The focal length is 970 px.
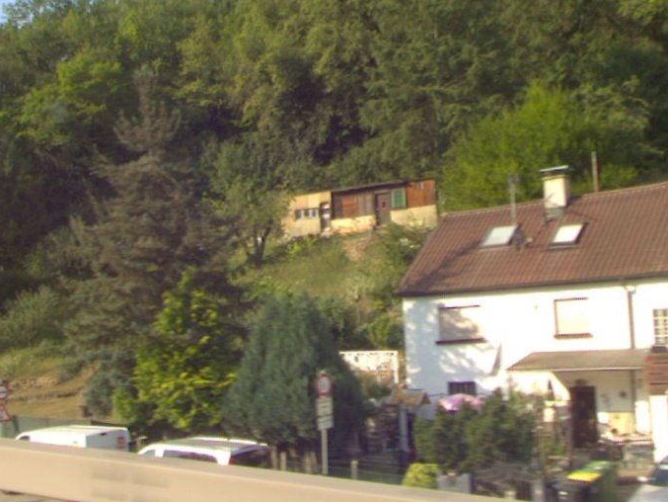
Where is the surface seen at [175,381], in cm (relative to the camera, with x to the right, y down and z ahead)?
(-461, 362, 2760)

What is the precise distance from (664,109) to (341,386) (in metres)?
34.4

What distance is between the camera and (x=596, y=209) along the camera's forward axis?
3351 cm

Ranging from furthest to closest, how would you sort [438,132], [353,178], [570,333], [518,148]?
[353,178] → [438,132] → [518,148] → [570,333]

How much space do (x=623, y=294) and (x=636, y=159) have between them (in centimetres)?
1822

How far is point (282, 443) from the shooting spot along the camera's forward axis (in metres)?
26.9

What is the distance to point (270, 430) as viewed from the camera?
2650cm

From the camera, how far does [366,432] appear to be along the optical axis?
98.9 feet

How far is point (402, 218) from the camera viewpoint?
58235 mm

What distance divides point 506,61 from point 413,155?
735cm

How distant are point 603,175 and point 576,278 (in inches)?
457

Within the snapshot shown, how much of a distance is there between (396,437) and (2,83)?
5263cm

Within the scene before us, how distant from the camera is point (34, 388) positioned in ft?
165

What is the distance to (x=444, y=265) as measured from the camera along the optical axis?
3471cm

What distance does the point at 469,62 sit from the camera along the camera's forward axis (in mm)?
49899

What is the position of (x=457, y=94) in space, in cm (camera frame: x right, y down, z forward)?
(608, -748, 4895)

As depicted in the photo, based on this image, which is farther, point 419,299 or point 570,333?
point 419,299

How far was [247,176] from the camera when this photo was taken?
7018 centimetres

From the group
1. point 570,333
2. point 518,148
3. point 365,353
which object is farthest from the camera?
point 518,148

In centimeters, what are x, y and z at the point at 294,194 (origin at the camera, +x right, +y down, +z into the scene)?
(-244, -328, 5809)

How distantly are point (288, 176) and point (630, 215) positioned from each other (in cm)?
4000

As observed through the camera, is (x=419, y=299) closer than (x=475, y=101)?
Yes

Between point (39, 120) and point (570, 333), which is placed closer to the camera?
point (570, 333)
